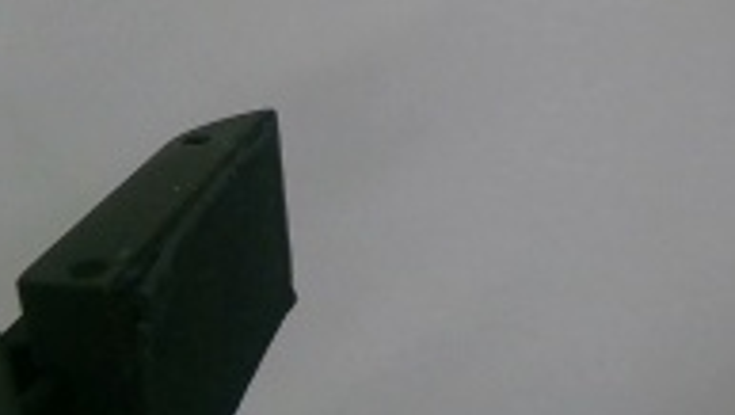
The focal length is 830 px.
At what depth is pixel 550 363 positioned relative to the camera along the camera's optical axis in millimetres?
213

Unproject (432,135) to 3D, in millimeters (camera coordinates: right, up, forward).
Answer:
(18, 20, 230)

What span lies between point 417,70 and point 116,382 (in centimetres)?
17.6

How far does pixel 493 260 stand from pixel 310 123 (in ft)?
0.200

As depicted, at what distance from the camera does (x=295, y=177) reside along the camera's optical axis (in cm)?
22.0

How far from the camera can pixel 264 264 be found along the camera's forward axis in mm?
97

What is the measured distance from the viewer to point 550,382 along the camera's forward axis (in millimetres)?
211

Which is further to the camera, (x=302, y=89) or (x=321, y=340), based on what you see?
(x=302, y=89)

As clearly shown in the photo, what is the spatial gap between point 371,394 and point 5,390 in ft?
0.463

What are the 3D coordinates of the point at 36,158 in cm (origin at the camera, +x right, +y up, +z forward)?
(-7.7, 1.2, 21.2)

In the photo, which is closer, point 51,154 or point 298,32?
point 51,154

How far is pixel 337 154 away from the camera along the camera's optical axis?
8.81 inches

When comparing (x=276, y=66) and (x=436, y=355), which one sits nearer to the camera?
(x=436, y=355)

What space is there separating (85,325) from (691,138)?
0.214 m

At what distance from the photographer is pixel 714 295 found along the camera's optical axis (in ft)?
0.744

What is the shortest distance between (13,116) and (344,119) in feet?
0.259

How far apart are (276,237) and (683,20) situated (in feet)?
0.686

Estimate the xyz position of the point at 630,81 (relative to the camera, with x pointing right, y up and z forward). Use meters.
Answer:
(0.082, 0.039, 0.248)

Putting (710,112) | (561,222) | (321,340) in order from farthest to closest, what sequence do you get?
(710,112), (561,222), (321,340)

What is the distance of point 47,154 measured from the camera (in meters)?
0.213

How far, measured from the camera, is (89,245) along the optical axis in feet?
0.253

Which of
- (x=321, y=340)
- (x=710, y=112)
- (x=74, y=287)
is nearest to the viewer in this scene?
(x=74, y=287)

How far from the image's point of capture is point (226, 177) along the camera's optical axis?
88mm
